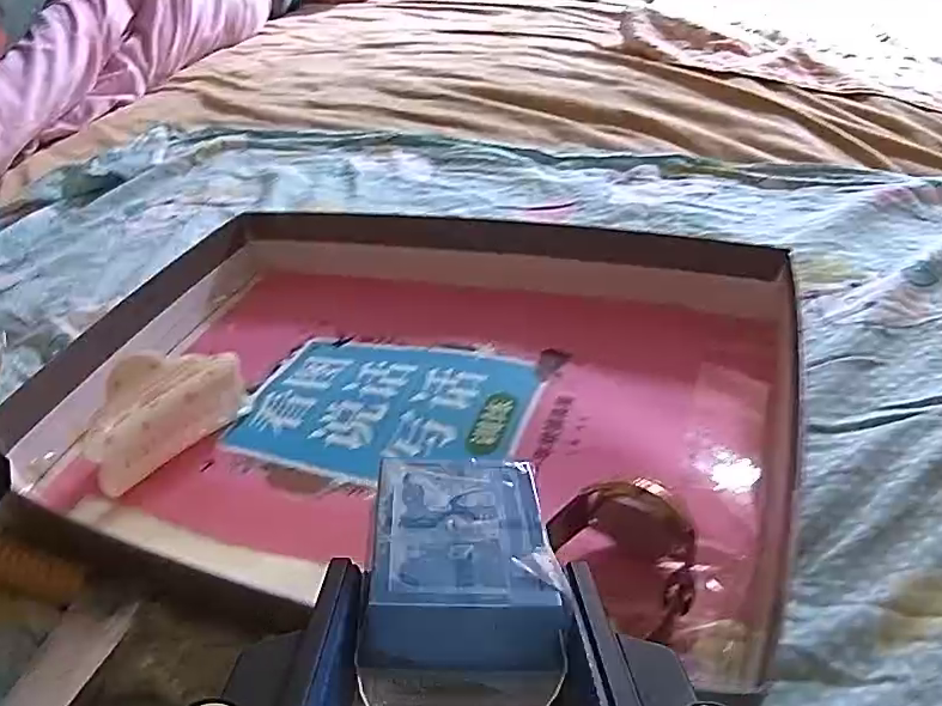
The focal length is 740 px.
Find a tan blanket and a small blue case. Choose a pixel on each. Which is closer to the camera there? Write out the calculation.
Tan blanket: pixel (514, 54), depth ~ 80.7 cm
Small blue case: pixel (467, 616), depth ~ 10.0 cm
Comparison: 10.0 < 80.7
Closer: small blue case
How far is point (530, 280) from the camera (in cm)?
36.3
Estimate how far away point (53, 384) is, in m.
0.30
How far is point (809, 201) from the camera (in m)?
0.42
